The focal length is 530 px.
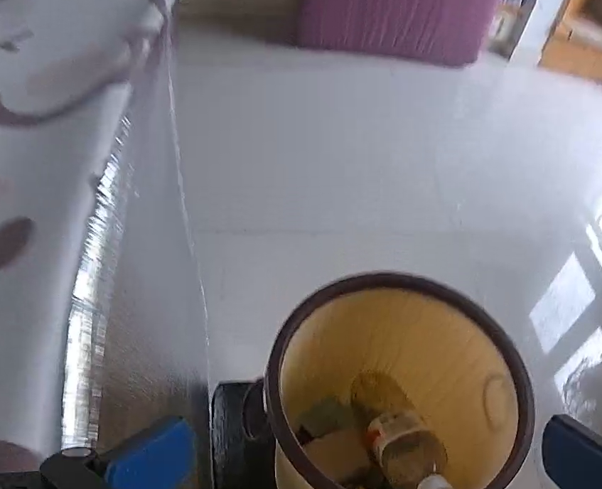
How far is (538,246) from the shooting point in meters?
1.324

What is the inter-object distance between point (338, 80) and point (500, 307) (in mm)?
971

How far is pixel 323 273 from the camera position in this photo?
3.800ft

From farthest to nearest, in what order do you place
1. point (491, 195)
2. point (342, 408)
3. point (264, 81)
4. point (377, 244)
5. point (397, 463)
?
point (264, 81) > point (491, 195) > point (377, 244) > point (342, 408) > point (397, 463)

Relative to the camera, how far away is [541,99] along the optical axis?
1.930 meters

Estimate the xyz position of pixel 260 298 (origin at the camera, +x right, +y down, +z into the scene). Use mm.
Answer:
(-84, 111, 1093)

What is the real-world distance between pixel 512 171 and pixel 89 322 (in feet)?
5.109

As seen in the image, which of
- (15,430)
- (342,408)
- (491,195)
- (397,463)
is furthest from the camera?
(491,195)

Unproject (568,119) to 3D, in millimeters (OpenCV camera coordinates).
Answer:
(1039, -520, 1870)

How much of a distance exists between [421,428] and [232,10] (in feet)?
6.060

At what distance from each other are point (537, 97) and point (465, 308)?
1769mm

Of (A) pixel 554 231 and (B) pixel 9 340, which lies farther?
(A) pixel 554 231

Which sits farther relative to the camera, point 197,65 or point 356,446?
point 197,65

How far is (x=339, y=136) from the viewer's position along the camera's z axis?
1513mm

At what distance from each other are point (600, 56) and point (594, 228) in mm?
1197

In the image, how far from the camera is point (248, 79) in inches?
65.47

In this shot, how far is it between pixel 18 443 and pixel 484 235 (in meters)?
1.318

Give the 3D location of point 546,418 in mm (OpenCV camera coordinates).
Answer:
(504, 358, 971)

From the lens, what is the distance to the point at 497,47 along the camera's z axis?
213.0 centimetres

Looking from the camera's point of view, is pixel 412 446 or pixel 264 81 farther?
pixel 264 81

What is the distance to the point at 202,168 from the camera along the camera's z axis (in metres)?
1.342

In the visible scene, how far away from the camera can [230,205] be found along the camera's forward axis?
1266 millimetres

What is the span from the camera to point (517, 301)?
3.877ft
